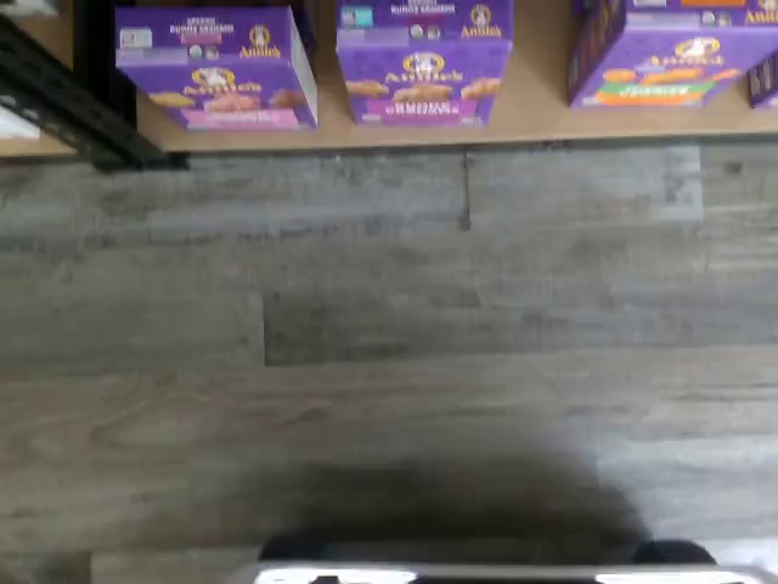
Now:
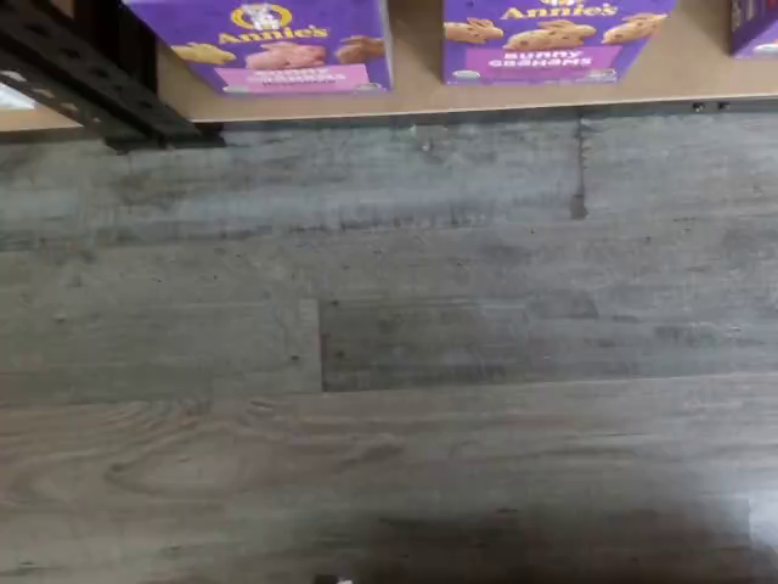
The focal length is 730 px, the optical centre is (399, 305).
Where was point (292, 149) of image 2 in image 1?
[243, 174]
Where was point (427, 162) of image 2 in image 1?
[348, 184]
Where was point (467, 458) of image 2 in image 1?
[379, 417]
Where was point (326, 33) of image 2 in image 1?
[260, 87]
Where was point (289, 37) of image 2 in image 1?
[234, 90]
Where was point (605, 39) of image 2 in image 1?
[463, 95]
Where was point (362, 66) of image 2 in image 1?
[291, 110]
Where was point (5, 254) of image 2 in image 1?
[10, 256]
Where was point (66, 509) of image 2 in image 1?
[54, 461]
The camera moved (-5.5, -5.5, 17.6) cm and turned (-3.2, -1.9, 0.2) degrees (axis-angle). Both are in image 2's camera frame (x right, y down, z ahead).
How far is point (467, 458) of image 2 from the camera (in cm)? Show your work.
Match in image 1: (379, 417)
Lens distortion: small
Corrected for the turn = (379, 417) rotated by (3.2, 1.9, -0.2) degrees = (404, 376)
Parallax in y = 376 - 458 = -82 px
Pixels from centre = 376 - 305 = 71 px
Depth = (focal length * move down - pixels from centre * move ahead) / parallax = (730 * (-5.5) - 71 * 17.6) / (-82) = (-4015 - 1249.6) / (-82) = -5264.6 / (-82) = 64.2 cm
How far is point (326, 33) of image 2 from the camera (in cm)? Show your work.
Match in image 1: (260, 87)
Lens distortion: small
Corrected for the turn = (260, 87) rotated by (3.2, 1.9, -0.2) degrees = (282, 44)
Parallax in x = 282 - 326 = -44 px
Pixels from centre = 282 - 399 = -117 px
Depth = (focal length * move right - pixels from centre * move ahead) / parallax = (730 * (-5.5) - (-117) * 17.6) / (-44) = (-4015 - (-2059.2)) / (-44) = -1955.8 / (-44) = 44.4 cm
